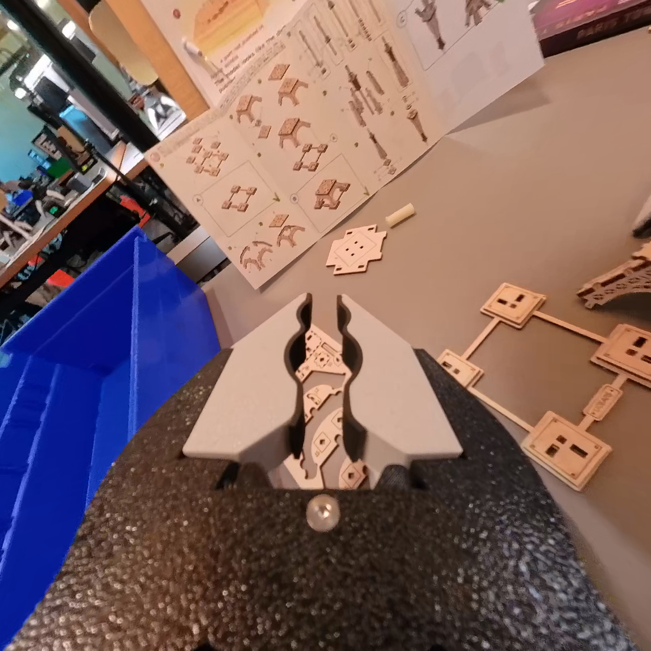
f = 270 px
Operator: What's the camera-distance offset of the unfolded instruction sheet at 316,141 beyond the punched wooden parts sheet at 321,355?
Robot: 0.054 meters
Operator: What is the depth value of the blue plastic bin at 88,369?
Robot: 0.361 meters
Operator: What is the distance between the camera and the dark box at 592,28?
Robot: 0.247 meters
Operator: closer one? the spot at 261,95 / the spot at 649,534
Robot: the spot at 649,534
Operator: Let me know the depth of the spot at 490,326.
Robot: 0.170 meters
